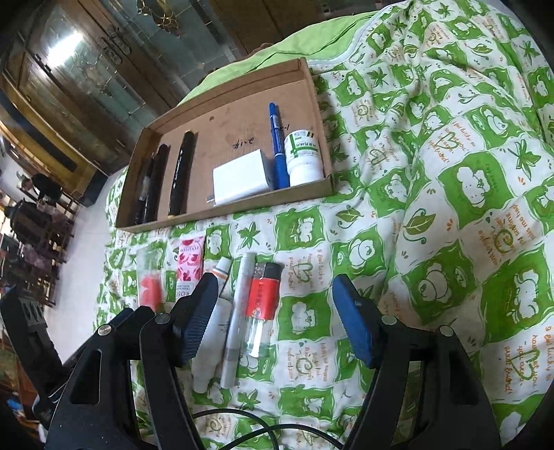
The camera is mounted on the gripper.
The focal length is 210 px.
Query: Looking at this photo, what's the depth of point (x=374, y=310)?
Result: 7.9 cm
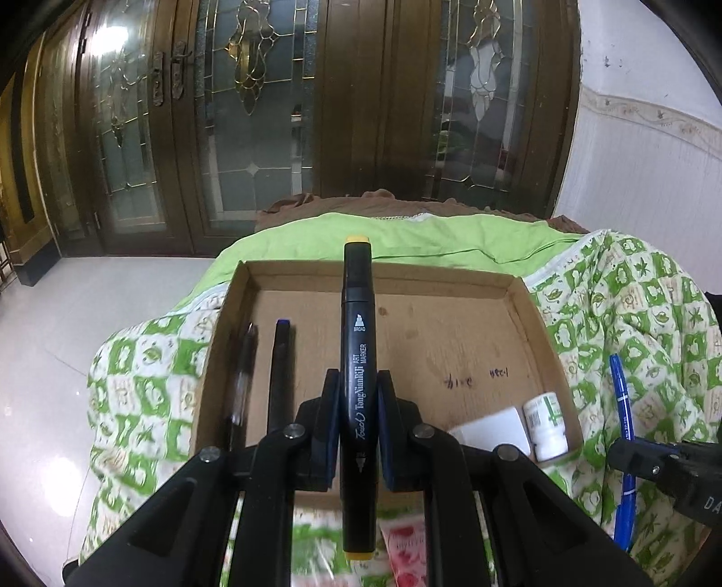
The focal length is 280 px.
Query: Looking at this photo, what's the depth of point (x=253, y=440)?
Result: 17.7 cm
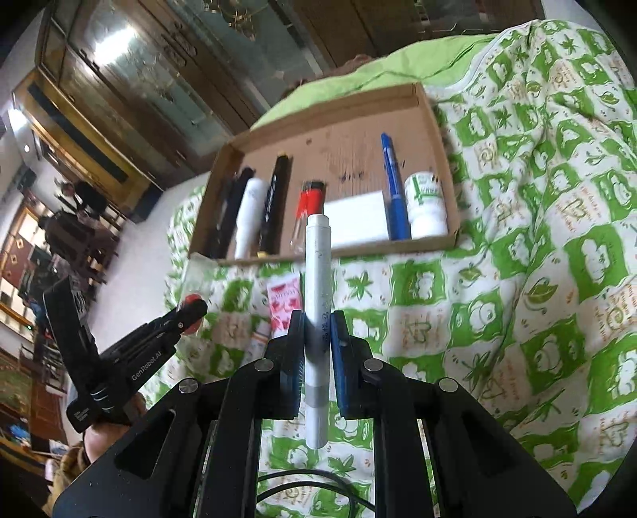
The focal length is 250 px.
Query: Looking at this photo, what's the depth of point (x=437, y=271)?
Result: 17.3 cm
